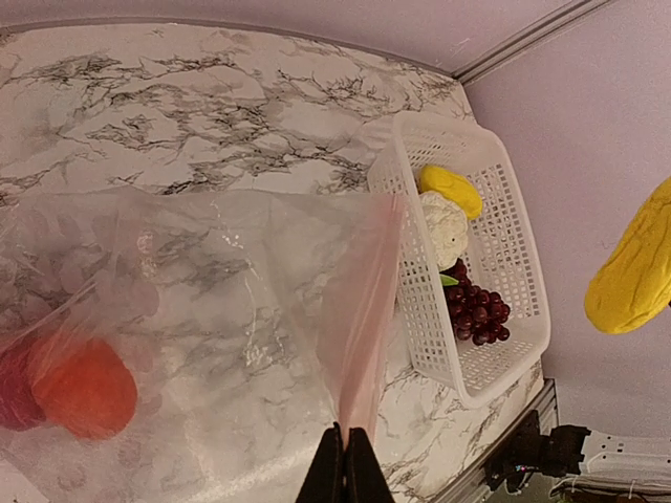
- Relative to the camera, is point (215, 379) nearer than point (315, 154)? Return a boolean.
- True
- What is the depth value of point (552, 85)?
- 57.1 centimetres
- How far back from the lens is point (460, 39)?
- 57.7 centimetres
